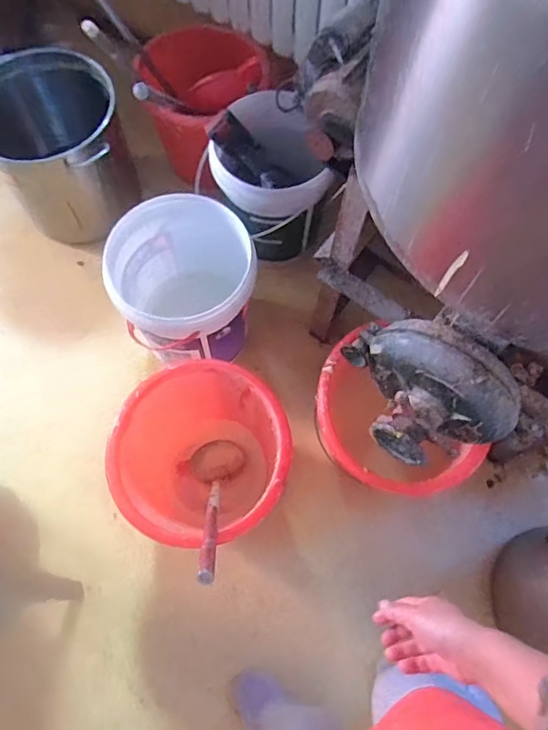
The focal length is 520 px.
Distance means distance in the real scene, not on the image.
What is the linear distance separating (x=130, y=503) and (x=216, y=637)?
39.0cm

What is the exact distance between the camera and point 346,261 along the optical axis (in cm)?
95.7

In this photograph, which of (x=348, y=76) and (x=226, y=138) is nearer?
(x=348, y=76)

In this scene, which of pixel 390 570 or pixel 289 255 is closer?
pixel 390 570

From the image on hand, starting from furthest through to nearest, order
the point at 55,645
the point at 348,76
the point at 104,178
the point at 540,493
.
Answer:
the point at 104,178 → the point at 540,493 → the point at 55,645 → the point at 348,76

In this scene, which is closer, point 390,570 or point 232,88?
point 390,570

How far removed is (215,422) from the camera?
1.19 m

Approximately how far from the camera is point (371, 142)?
71.3 centimetres

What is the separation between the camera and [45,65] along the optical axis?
1.28m

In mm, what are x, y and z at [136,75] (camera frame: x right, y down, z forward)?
(-366, -770, 1383)

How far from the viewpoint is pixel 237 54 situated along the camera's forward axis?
131.2cm

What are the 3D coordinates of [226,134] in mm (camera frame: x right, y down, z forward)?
(-105, -513, 1159)

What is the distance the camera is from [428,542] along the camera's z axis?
1.11 m

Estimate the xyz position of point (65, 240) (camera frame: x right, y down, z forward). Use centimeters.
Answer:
(-56.0, -33.4, 140.1)

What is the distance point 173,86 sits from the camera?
4.611 ft

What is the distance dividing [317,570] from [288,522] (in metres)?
0.12

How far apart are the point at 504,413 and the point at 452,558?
52.7cm

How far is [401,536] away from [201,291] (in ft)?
2.44

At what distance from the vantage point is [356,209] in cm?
86.1

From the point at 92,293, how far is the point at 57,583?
751 mm

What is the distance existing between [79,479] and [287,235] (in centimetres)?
75.0

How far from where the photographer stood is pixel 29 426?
1.19 metres

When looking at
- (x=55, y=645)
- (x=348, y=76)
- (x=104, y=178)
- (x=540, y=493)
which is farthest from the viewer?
(x=104, y=178)
